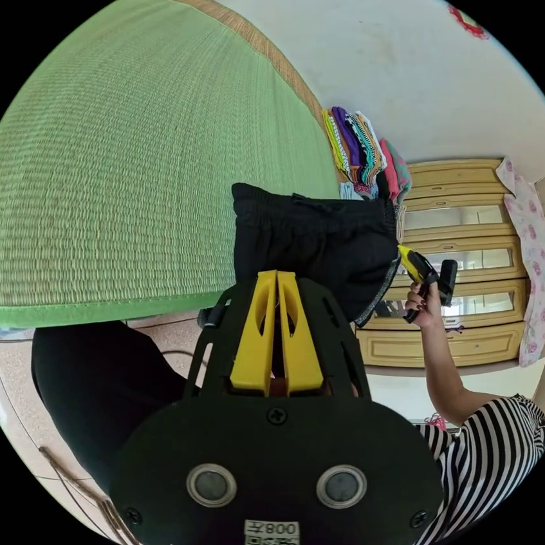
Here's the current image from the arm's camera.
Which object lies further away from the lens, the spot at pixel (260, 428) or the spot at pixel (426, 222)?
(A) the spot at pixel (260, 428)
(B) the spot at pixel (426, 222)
(B) the spot at pixel (426, 222)
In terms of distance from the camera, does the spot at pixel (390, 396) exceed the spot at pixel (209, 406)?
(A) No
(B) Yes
(B) Yes
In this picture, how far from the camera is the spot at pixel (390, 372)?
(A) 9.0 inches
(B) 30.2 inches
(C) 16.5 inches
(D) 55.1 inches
(D) 55.1 inches
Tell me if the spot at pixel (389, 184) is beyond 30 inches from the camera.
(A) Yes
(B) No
(A) Yes
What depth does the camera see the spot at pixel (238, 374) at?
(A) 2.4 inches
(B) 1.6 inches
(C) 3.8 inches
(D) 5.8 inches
(A) 2.4 inches
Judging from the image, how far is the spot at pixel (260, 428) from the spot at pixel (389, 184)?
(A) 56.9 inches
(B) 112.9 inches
(A) 56.9 inches
